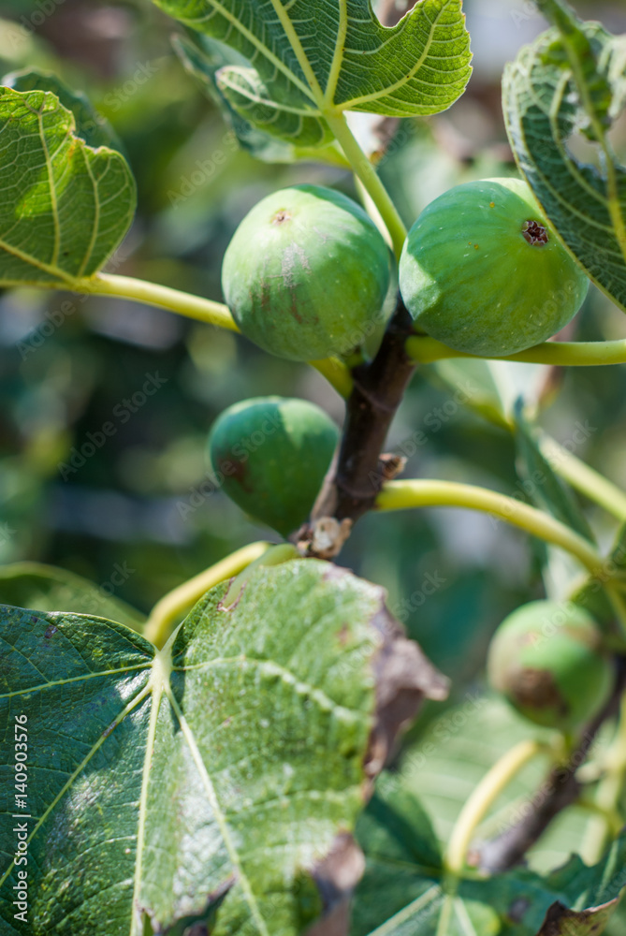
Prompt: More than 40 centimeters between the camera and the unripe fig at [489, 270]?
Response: no

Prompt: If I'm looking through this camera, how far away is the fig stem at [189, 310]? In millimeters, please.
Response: 280 millimeters or so.

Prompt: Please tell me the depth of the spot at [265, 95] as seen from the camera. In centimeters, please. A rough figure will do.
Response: I'd estimate 28 centimeters.

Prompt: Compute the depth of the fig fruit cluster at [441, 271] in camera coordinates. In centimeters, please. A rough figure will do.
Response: It's 24 centimeters away.

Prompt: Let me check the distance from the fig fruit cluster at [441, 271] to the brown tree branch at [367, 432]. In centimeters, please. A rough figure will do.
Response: About 5 centimeters, straight-line.

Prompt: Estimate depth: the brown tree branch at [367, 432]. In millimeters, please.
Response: About 269 millimeters.

